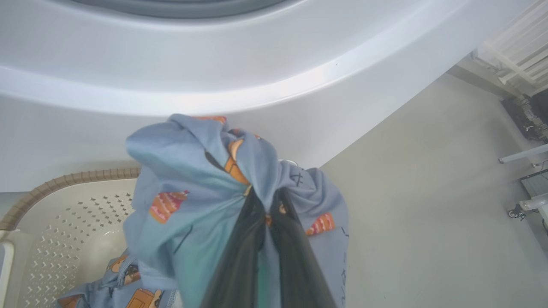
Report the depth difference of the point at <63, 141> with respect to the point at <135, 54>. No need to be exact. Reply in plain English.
The point at <63, 141> is more remote from the camera than the point at <135, 54> by 0.05 metres.
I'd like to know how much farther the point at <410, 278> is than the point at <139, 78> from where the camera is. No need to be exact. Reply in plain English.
The point at <410, 278> is more remote from the camera than the point at <139, 78> by 0.30 metres.
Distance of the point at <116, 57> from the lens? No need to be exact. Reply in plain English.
Measured from the camera, the point at <116, 57> is 0.14 metres away.
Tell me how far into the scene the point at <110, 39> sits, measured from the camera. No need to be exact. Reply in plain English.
The camera sees the point at <110, 39> at a depth of 0.13 metres.
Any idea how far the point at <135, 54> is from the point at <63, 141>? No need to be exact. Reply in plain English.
Between the point at <135, 54> and the point at <63, 141>, the distance is 0.13 metres.
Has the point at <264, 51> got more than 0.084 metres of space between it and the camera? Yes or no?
Yes.
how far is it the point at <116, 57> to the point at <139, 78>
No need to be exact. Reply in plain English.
Straight-line distance, the point at <116, 57> to the point at <139, 78>: 0.02 metres.
